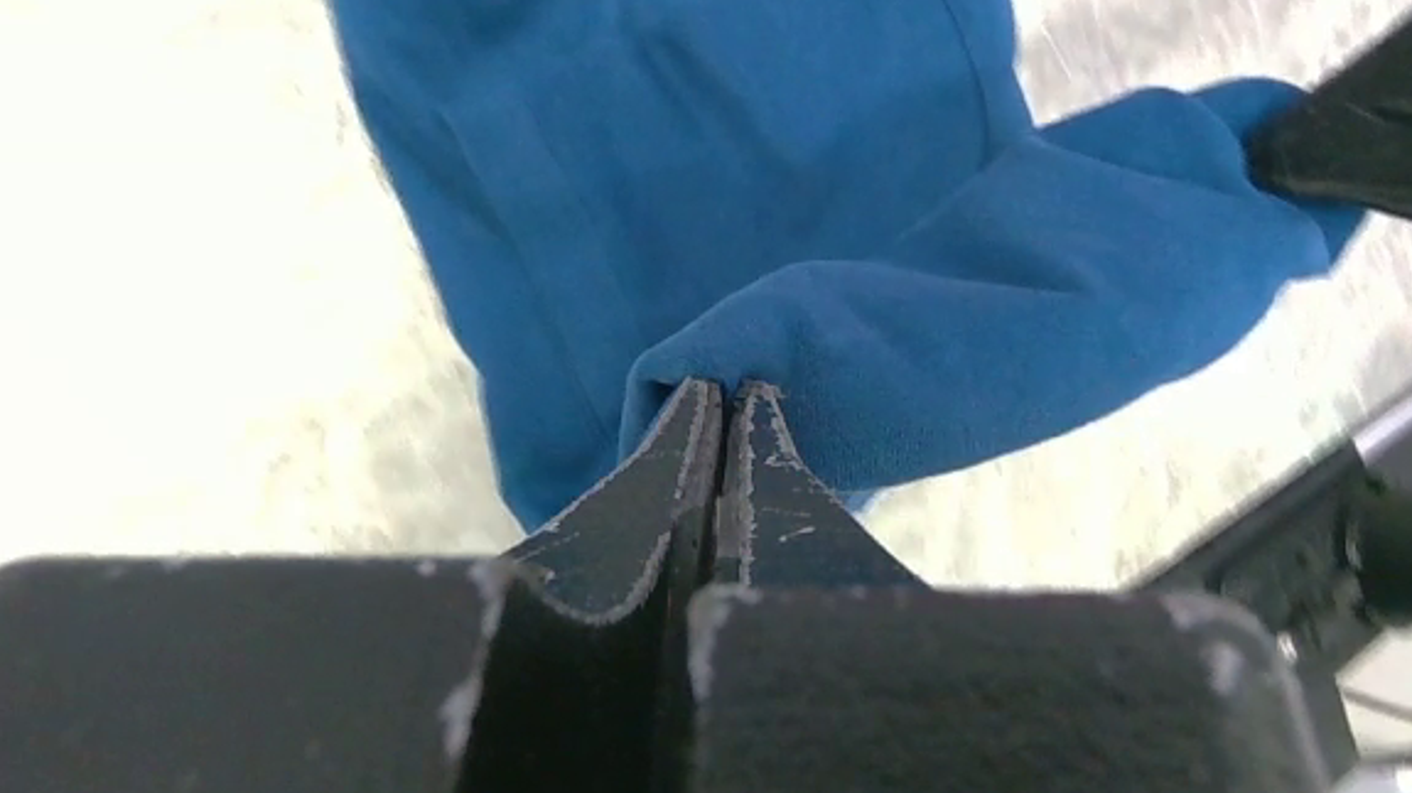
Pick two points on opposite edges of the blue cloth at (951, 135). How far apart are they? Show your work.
Physical span ~ 23.9 cm
Edges: (409, 217), (1279, 86)
Span in pixels = sqrt((1279 - 409)**2 + (217 - 86)**2) = 880 px
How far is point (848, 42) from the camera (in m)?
0.36
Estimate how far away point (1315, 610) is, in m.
0.41
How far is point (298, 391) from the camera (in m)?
0.27
